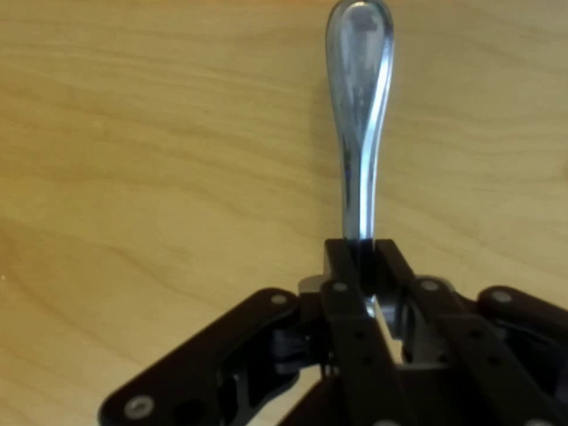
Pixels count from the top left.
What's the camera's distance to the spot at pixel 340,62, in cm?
The depth is 16.1 cm.

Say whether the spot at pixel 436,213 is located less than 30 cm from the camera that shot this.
yes

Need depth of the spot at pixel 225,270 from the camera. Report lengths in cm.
Somewhere near 21.8 cm.

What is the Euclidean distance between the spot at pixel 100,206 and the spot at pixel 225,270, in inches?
I'd say 2.7 in.

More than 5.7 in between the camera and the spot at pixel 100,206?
yes

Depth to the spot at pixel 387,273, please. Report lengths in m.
The spot at pixel 387,273 sits about 0.149 m away.

